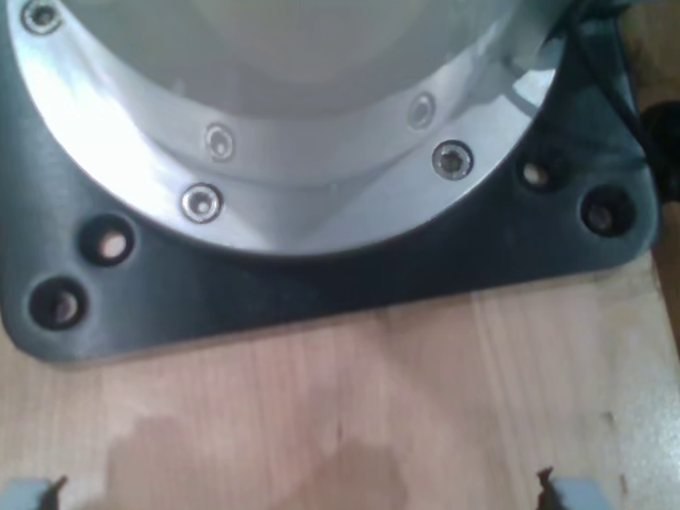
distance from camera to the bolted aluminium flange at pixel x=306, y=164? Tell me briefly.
The depth is 16.3 cm.
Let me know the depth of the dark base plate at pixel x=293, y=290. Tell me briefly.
It's 17.7 cm away.
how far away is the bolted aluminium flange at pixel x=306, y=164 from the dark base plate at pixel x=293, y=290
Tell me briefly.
roughly 2.9 cm
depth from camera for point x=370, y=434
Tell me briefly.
About 17.7 cm.
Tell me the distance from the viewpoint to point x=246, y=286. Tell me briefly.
Depth: 17.6 cm.
